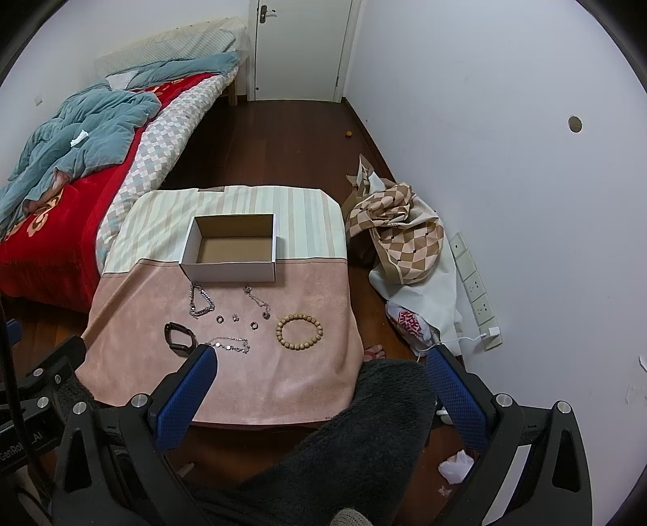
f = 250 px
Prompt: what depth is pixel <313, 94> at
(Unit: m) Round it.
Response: 2.00 meters

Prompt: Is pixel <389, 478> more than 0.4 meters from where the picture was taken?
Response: No

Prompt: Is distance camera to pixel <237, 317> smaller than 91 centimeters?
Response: Yes

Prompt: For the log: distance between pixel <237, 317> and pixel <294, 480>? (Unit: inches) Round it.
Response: 12 inches

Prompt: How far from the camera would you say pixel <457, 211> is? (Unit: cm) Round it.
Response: 84 centimeters

